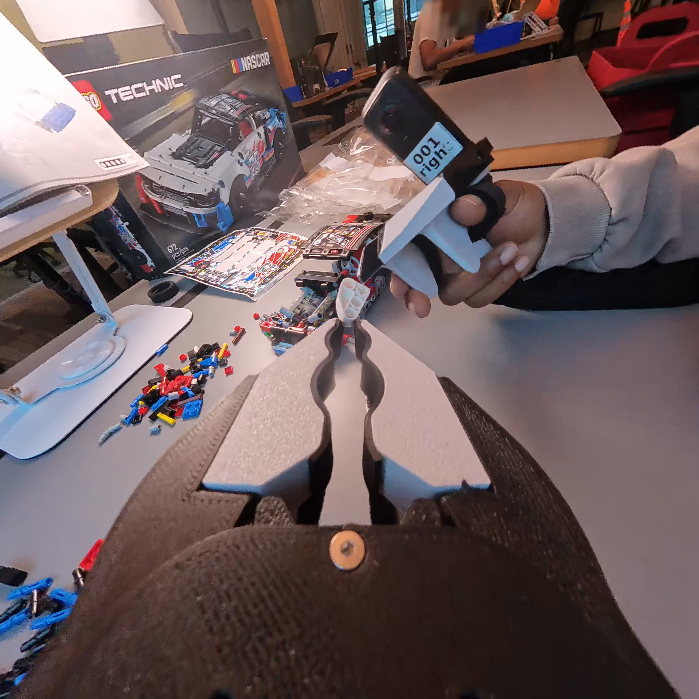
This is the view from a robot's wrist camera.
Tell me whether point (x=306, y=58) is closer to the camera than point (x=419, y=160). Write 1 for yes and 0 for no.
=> 0
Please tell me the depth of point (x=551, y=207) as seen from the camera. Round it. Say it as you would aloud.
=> Twenty-three centimetres
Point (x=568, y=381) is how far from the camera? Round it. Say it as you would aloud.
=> Twenty-two centimetres
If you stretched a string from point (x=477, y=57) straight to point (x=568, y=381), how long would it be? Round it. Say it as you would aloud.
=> Two hundred sixty-six centimetres
